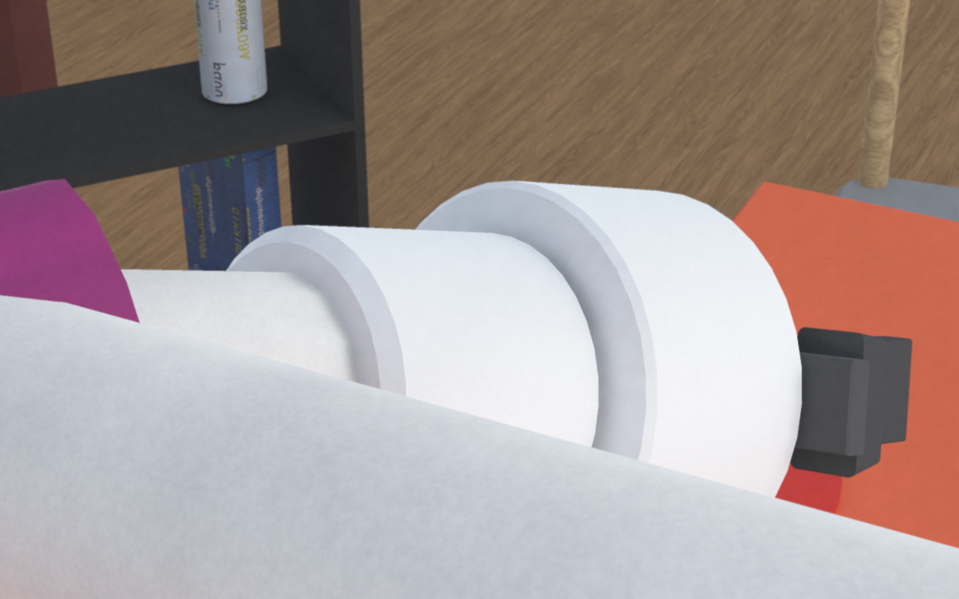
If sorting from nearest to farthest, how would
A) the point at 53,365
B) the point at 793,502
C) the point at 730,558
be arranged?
the point at 730,558, the point at 53,365, the point at 793,502

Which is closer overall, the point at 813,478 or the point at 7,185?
the point at 813,478

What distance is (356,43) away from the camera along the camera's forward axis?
1.43m

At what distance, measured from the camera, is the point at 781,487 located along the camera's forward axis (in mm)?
665

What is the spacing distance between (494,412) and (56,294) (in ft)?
0.29

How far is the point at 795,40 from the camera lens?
3207 millimetres

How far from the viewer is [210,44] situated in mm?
1451

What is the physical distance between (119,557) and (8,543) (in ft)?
0.07

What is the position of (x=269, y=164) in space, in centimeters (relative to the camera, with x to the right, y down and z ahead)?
(-17.6, -11.3, 152.9)

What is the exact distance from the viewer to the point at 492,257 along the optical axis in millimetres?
330

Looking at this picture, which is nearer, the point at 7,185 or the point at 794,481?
the point at 794,481

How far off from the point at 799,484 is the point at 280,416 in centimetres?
48.4

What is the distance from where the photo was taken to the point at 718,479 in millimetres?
344

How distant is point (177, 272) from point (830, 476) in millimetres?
419

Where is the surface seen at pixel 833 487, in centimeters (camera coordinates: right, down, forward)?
(12.9, 6.8, 66.5)

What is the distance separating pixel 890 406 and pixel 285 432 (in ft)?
0.71

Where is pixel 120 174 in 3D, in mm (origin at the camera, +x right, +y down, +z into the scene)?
(-274, -96, 1389)

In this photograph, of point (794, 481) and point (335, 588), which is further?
point (794, 481)

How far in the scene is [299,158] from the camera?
161.4 cm

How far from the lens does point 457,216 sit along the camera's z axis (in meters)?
0.36

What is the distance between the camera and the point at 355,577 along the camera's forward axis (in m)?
0.19

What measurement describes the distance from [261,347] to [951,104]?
2.82 metres

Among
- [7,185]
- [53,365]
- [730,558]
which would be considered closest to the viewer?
[730,558]
